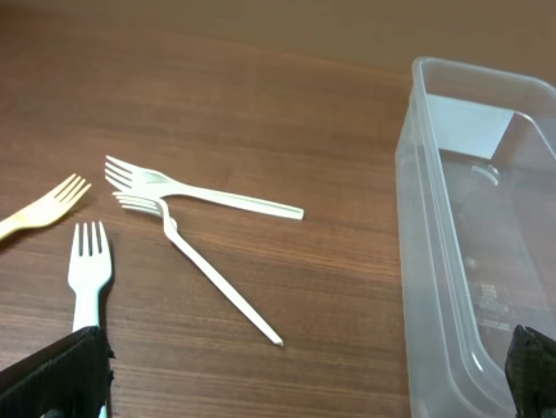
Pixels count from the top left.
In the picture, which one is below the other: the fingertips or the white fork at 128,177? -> The fingertips.
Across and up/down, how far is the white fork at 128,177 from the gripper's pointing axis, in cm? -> Left 15.2 cm / down 6.4 cm.
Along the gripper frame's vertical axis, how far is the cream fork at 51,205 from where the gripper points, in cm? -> Down 6.7 cm.
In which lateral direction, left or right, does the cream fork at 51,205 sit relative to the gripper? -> Left.
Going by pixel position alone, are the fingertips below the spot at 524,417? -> No.
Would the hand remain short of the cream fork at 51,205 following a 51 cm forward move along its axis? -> No.
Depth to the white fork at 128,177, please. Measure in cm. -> Approximately 34.7 cm.
